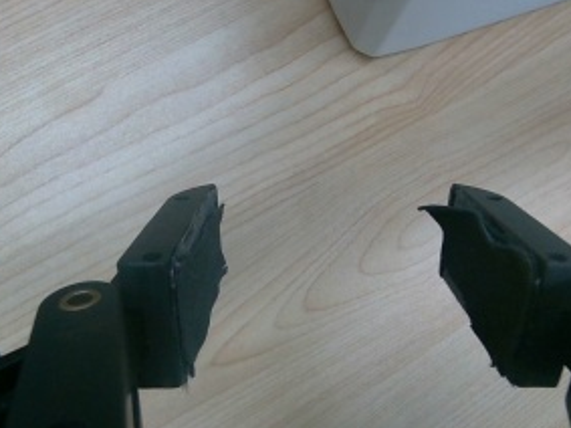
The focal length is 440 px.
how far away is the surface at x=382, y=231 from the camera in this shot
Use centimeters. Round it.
approximately 20 cm
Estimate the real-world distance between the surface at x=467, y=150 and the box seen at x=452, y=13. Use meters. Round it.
approximately 0.06 m
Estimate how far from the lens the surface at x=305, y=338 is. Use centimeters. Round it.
approximately 19 cm
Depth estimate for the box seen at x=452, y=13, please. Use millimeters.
approximately 189 mm
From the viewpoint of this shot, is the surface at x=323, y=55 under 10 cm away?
no
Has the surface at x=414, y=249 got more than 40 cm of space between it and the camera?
no
